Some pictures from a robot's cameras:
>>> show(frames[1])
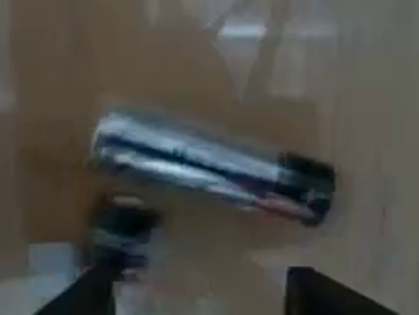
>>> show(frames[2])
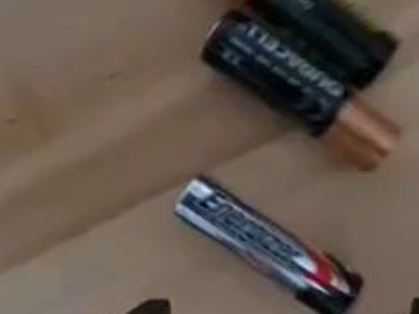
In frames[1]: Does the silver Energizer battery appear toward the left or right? Left
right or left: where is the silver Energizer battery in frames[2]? Right
